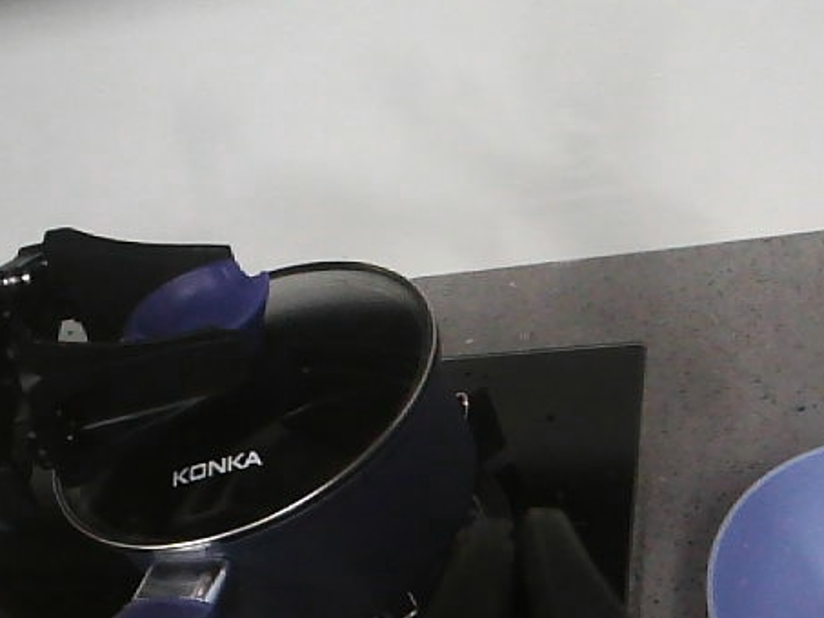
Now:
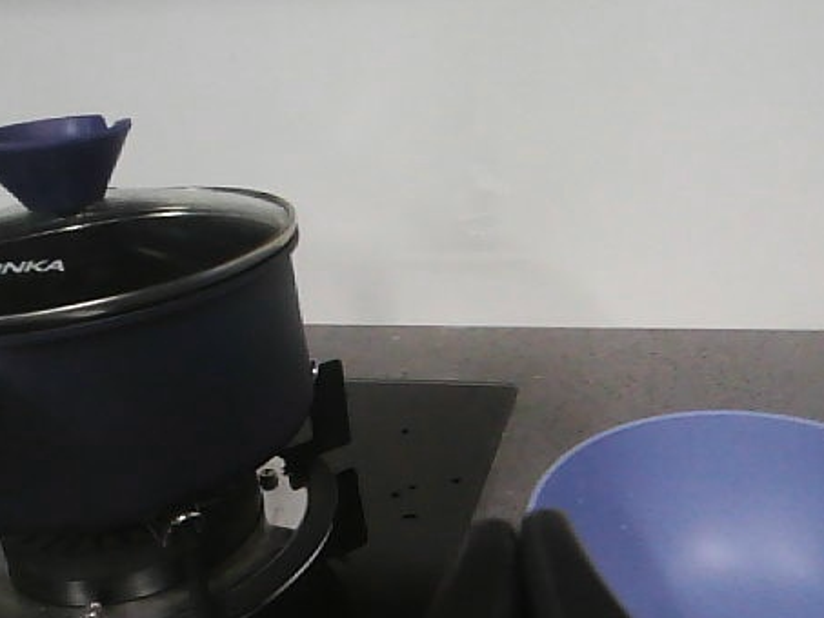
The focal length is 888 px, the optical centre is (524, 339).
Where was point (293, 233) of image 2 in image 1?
[436, 342]
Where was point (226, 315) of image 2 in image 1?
[402, 454]
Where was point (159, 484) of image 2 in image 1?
[378, 597]
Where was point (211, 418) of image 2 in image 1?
[408, 536]
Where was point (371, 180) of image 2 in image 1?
[460, 141]
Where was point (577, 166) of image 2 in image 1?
[670, 92]
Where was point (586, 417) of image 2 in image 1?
[719, 371]
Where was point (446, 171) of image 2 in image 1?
[534, 120]
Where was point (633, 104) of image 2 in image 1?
[725, 19]
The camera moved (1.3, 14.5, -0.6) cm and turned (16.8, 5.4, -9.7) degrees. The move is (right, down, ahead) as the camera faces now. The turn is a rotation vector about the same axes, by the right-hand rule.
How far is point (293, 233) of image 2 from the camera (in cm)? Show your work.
Match in image 1: (436, 342)
Lens distortion: small
Corrected for the turn = (436, 342) rotated by (-16.8, -5.4, 9.7) degrees = (322, 588)
Parallax in y = 588 - 233 = 355 px
Pixels from centre = 588 - 339 = 249 px
Depth = (focal length × move down - pixels from centre × move ahead) / parallax = (888 × 14.5 - 249 × (-0.6)) / 355 = (12876 - (-149.4)) / 355 = 13025.4 / 355 = 36.7 cm
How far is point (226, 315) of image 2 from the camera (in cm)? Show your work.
Match in image 1: (402, 454)
Lens distortion: small
Corrected for the turn = (402, 454) rotated by (-16.8, -5.4, 9.7) degrees = (258, 709)
Parallax in y = 709 - 315 = 394 px
Pixels from centre = 709 - 339 = 370 px
Depth = (focal length × move down - pixels from centre × move ahead) / parallax = (888 × 14.5 - 370 × (-0.6)) / 394 = (12876 - (-222)) / 394 = 13098 / 394 = 33.2 cm
